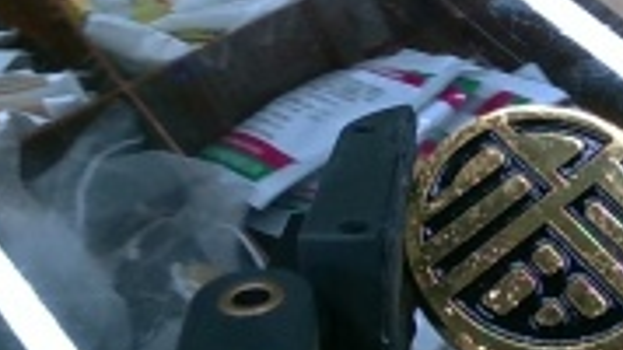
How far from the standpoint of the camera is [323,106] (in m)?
0.239

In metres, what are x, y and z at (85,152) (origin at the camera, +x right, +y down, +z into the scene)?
(-0.057, -0.007, 0.213)

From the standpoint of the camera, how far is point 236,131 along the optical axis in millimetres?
249

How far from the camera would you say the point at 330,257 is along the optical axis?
0.237 feet

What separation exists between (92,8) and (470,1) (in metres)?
0.133

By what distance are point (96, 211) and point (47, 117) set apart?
0.037m

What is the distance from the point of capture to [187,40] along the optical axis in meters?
0.247

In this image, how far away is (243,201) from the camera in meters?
0.203

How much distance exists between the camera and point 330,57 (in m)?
0.268

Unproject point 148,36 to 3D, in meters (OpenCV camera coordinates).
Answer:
(-0.049, -0.043, 0.246)

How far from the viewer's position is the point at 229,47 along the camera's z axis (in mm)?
238

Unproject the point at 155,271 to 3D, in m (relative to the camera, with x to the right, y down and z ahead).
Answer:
(-0.035, 0.022, 0.193)

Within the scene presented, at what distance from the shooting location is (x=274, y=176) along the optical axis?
213 millimetres

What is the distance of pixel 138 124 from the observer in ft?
0.731
